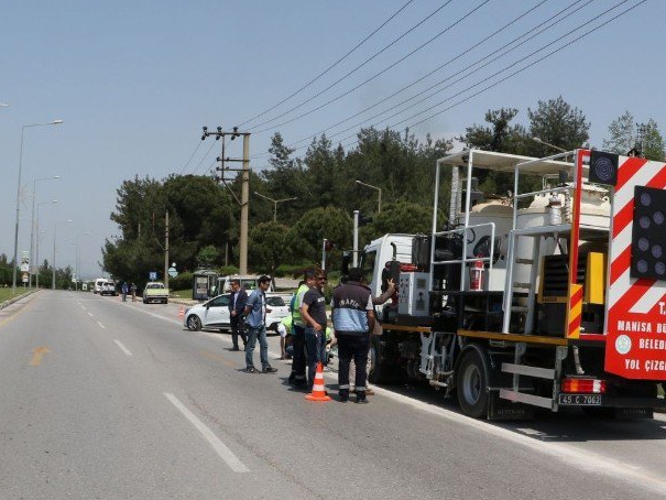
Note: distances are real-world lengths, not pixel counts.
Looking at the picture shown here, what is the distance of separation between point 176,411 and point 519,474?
15.3 feet

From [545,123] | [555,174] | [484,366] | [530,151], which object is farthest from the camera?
[545,123]

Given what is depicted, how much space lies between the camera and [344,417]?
10.6 metres

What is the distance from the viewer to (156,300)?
6929 centimetres

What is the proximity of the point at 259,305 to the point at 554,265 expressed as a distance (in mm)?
8057

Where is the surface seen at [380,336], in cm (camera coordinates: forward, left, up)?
(1442, -76, -138)

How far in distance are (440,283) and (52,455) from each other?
6400mm

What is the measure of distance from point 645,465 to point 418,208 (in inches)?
1902

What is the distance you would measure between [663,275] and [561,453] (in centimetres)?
235

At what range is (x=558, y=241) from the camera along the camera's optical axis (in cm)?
990

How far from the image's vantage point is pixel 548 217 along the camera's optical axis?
393 inches

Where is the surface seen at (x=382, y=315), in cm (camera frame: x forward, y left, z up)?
(1437, -79, -104)

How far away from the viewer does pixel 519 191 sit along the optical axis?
12.1 metres

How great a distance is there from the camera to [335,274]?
78.2 m

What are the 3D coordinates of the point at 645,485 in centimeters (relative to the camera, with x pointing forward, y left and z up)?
(706, -250, -188)

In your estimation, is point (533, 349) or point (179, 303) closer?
point (533, 349)

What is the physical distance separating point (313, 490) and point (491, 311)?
4.92m

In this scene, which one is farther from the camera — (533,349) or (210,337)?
(210,337)

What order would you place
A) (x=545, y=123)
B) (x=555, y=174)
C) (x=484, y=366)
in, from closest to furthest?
(x=484, y=366)
(x=555, y=174)
(x=545, y=123)

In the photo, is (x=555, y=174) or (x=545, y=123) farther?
(x=545, y=123)

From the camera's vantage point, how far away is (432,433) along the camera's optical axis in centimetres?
952

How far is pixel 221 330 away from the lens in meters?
30.4

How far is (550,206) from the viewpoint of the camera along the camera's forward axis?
9918 mm
